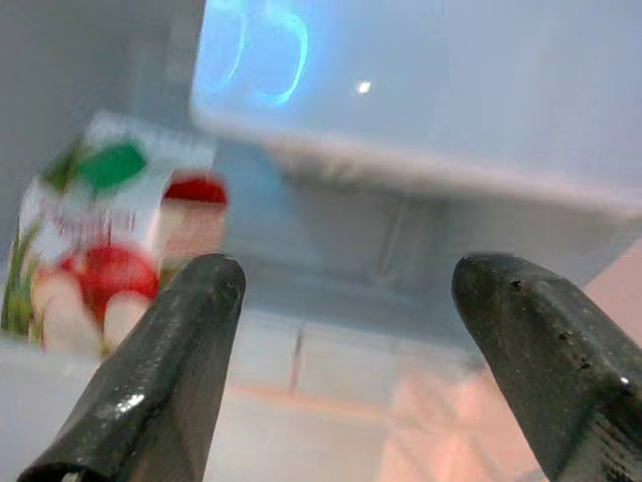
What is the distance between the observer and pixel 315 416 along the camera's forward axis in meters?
0.258

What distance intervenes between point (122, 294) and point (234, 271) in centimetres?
9.2

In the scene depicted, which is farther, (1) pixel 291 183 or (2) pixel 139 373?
(1) pixel 291 183

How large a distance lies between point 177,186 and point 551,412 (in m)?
0.156

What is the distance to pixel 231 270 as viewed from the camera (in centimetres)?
9.1

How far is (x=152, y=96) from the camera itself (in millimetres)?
353

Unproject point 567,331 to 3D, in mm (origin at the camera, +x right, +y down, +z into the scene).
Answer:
(40, 15, 64)

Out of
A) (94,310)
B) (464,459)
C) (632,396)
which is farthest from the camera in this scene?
(464,459)

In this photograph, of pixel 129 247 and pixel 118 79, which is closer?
pixel 129 247

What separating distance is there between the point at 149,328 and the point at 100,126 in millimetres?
155

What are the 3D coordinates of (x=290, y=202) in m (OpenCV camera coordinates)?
(-0.028, -0.030, 0.365)

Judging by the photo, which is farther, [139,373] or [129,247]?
[129,247]

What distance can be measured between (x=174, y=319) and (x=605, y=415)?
6.7 centimetres

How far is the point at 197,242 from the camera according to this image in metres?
0.189

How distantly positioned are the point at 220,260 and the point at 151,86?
1.051ft

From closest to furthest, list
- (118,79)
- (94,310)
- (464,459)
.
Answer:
(94,310), (464,459), (118,79)

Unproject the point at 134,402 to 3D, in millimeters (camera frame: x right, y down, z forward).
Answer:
(-25, 23, 54)

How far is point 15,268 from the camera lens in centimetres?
16.4

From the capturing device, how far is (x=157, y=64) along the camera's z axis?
1.138 feet

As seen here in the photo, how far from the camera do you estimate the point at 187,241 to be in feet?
0.596

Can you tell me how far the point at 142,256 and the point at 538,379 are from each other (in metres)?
0.144

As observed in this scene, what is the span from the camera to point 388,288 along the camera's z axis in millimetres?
313

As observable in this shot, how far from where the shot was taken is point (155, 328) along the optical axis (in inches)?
2.55
